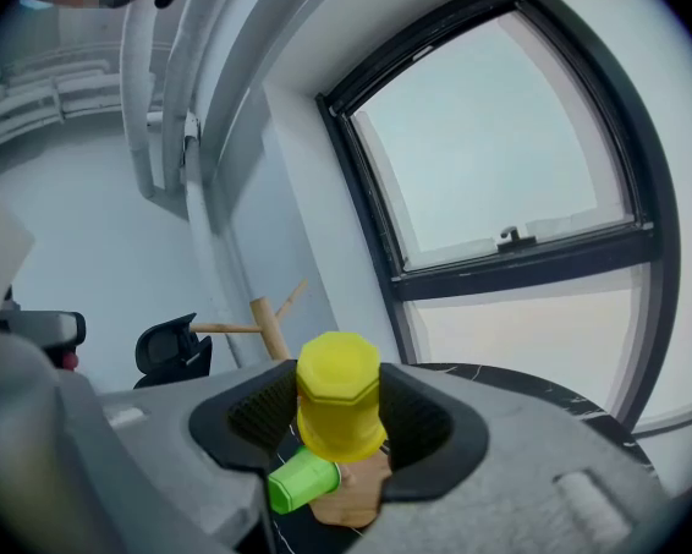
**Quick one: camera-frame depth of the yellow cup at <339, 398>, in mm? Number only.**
91

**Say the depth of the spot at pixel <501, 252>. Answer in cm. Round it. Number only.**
47

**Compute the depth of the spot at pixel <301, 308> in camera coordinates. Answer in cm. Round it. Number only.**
66

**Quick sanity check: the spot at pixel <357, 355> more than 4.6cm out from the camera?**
Yes

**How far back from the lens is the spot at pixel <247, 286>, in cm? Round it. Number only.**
111

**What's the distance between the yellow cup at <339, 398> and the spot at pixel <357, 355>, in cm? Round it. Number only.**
3

